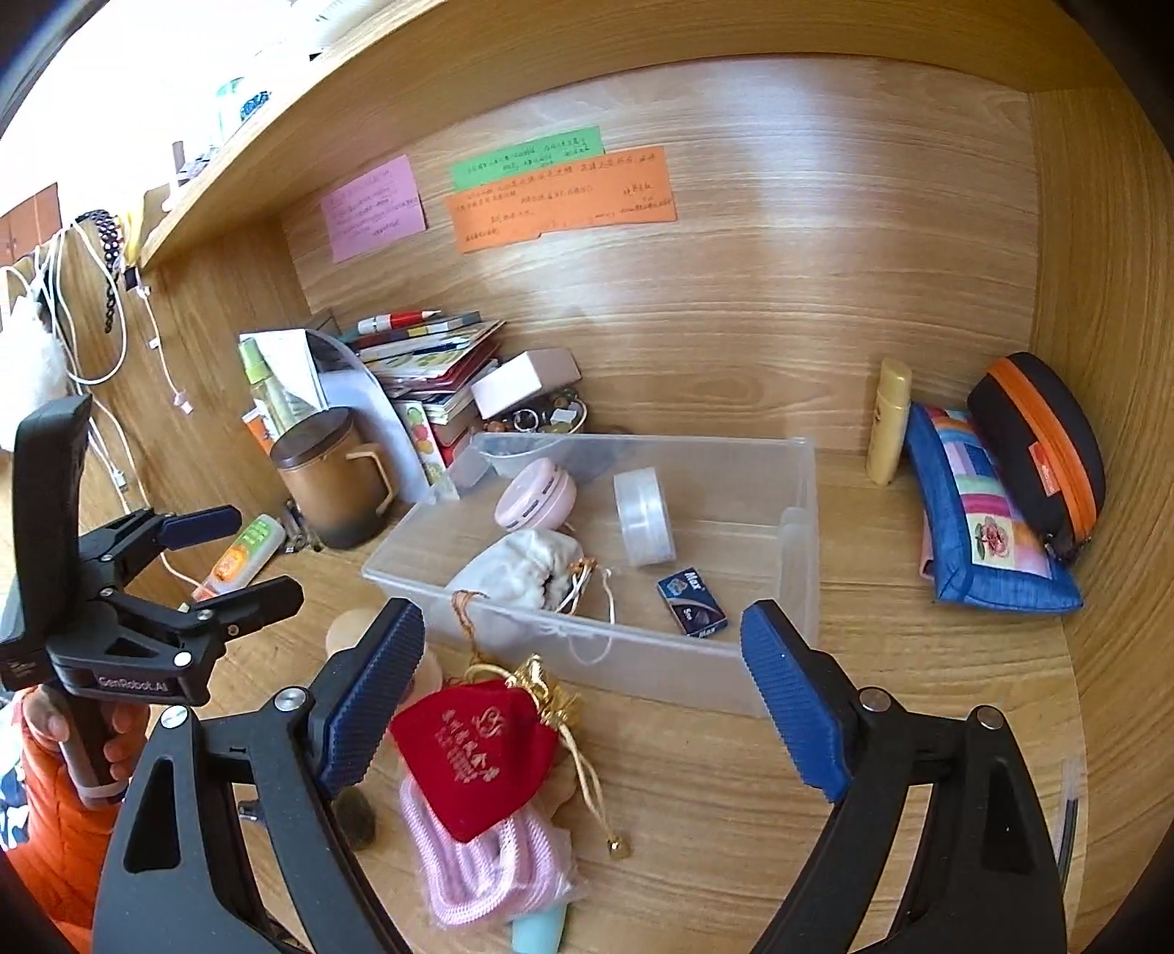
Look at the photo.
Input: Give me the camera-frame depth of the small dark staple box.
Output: Somewhere near 0.268m.
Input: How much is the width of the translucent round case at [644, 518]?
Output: My estimate is 0.031m.
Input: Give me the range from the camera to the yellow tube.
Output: It's roughly 0.290m from the lens.
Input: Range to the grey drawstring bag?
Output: Estimated at 0.269m.
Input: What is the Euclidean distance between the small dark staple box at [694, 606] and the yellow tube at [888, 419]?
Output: Just about 0.212m.
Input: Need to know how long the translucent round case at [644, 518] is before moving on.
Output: 0.063m end to end.
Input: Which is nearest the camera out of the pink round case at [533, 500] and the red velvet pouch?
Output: The nearer one is the red velvet pouch.
